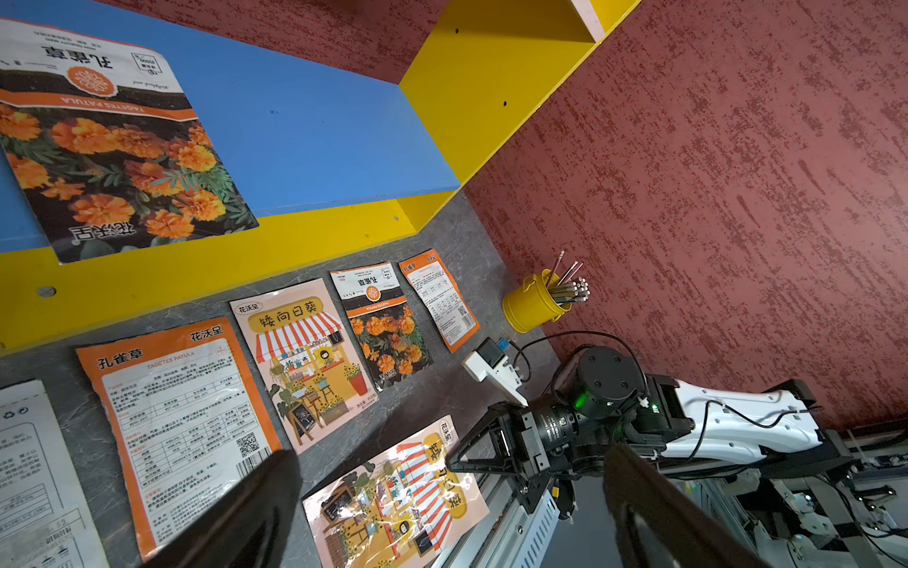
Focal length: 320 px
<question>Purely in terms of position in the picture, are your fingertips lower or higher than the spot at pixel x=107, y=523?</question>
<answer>higher</answer>
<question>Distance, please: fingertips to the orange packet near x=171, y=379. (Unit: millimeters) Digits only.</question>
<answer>326</answer>
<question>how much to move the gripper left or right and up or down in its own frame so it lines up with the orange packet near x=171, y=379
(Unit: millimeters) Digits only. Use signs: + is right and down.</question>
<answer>-257, 120</answer>
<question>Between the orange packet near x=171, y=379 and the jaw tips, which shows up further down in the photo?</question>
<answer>the jaw tips</answer>
